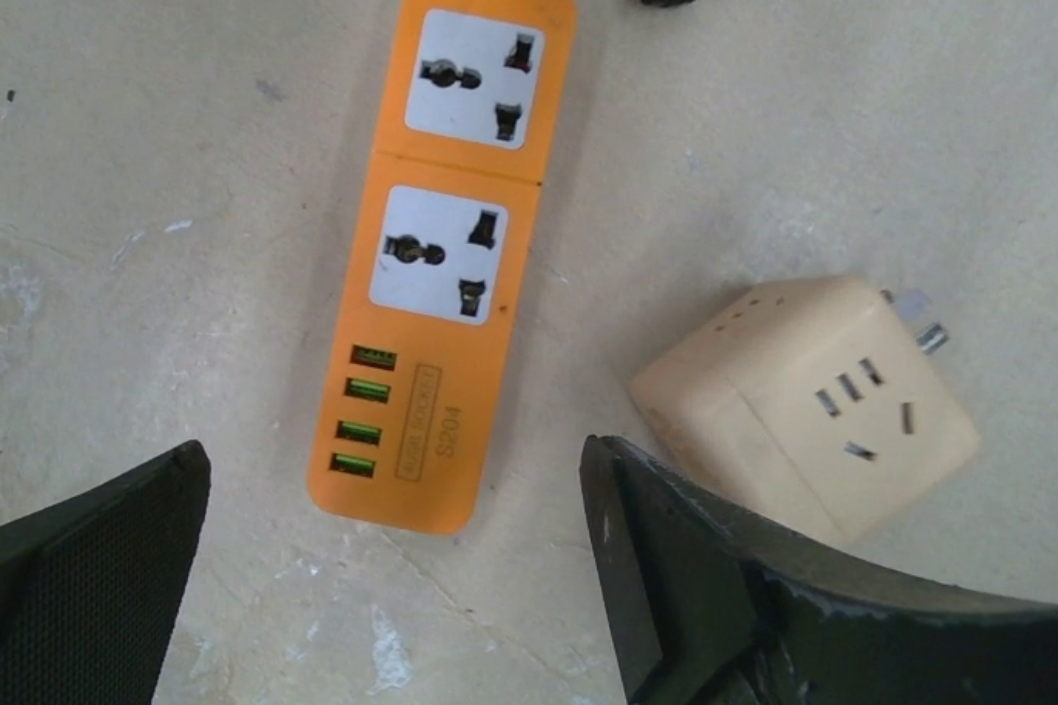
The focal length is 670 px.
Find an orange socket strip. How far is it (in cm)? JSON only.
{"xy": [486, 19], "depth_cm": 18.1}
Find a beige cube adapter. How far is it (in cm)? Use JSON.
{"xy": [804, 415], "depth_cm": 15.8}
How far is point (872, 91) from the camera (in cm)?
20.9
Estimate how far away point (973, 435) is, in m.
0.16
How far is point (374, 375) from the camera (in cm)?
18.7
